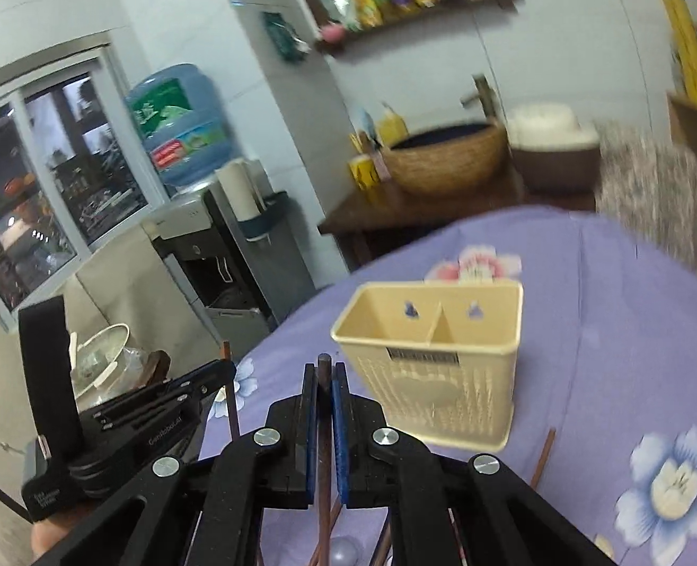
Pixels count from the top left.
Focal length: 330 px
Is the point at (308, 192) nearer to the camera than the point at (227, 425), or the other way round?
A: the point at (227, 425)
B: the point at (308, 192)
Answer: A
How do the point at (148, 132) and the point at (513, 299) compare, which is closer to the camera?
A: the point at (513, 299)
B: the point at (148, 132)
Answer: A
Is it the case that the point at (381, 44) is closer to the camera than the point at (546, 70)?
A: Yes
B: No
Answer: B
What's the distance to the point at (380, 139) from the camera position?
A: 72.2 inches
B: 44.0 inches
C: 26.8 inches
D: 118.5 inches
Answer: B
Estimate the distance that separates the point at (308, 192) and the point at (380, 139).
A: 149.8 inches
B: 68.4 inches
C: 14.2 inches
D: 31.2 inches
Answer: C
